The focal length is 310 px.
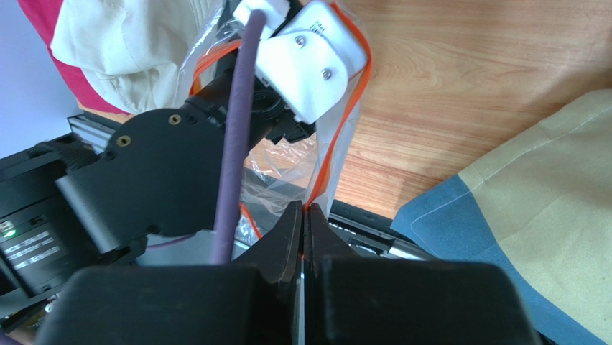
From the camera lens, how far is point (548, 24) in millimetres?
227

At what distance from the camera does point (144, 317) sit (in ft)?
0.10

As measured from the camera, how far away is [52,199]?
168 millimetres

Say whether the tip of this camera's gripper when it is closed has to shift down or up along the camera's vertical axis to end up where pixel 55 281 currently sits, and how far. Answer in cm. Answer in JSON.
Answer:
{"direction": "down", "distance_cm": 4.2}

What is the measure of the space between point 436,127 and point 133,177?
0.27 meters

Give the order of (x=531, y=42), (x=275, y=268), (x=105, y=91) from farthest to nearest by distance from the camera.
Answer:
1. (x=105, y=91)
2. (x=531, y=42)
3. (x=275, y=268)

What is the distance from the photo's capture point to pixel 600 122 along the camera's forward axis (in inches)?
7.29

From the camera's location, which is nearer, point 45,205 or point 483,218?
point 45,205

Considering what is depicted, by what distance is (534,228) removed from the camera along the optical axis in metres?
0.20

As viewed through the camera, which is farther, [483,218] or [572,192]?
[483,218]

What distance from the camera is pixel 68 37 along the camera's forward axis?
33.7 centimetres

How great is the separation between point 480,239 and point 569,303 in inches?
2.44

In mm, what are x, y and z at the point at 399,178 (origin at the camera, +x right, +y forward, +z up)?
(108, 344, -9)

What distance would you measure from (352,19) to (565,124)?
0.641 feet

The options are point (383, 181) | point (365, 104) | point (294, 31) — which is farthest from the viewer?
point (383, 181)

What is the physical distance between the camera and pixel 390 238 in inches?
15.26

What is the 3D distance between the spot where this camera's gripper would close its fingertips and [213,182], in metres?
0.04

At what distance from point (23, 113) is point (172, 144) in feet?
2.40

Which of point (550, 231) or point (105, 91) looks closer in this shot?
point (550, 231)

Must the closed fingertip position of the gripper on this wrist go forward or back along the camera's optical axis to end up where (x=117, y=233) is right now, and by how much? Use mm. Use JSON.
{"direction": "back", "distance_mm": 28}

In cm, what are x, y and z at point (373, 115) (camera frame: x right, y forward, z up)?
(7.6, 32.8, 5.8)

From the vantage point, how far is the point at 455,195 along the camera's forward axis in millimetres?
265

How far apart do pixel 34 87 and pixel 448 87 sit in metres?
0.77

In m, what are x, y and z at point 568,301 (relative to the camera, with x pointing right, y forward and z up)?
(0.160, 0.185, -0.079)

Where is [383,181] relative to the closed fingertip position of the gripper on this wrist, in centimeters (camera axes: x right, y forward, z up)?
(9.4, 20.6, 0.5)

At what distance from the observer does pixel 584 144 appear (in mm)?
188
